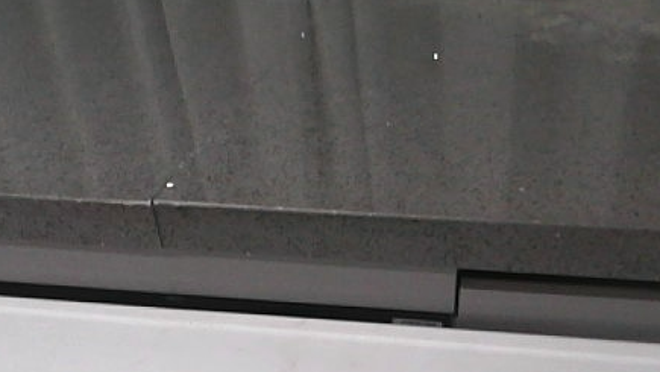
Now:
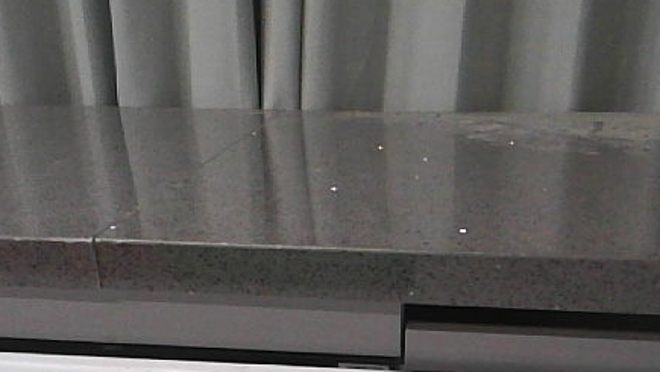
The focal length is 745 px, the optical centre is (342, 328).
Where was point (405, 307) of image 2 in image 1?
[461, 272]
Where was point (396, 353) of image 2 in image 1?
[450, 309]
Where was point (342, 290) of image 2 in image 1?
[397, 255]
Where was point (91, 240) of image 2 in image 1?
[150, 203]
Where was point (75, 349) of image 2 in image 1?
[139, 298]
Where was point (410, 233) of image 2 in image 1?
[467, 191]
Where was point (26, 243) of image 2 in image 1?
[87, 205]
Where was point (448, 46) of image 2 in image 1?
out of view
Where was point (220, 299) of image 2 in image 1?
[277, 258]
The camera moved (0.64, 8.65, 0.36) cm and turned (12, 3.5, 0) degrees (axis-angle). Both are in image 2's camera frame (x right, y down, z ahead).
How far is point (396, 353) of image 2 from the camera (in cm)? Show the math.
Match in image 1: (450, 309)
Lens distortion: small
With the camera's turn undone = (450, 309) rotated by (-12, -3.5, 0) degrees = (405, 466)
Parallax in y = 466 - 353 = 113 px
Pixels from centre = 466 - 328 = 138 px
Depth = (focal length * move down - pixels from centre * move ahead) / parallax = (745 * 8.65 - 138 * 0.36) / 113 = (6444.25 - 49.68) / 113 = 6394.57 / 113 = 56.6 cm
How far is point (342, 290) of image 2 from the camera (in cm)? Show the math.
Match in image 1: (397, 255)
Lens distortion: small
With the camera's turn undone = (397, 255) rotated by (-12, -3.5, 0) degrees = (351, 412)
Parallax in y = 412 - 290 = 122 px
Pixels from centre = 412 - 328 = 84 px
Depth = (focal length * move down - pixels from centre * move ahead) / parallax = (745 * 8.65 - 84 * 0.36) / 122 = (6444.25 - 30.24) / 122 = 6414.01 / 122 = 52.6 cm
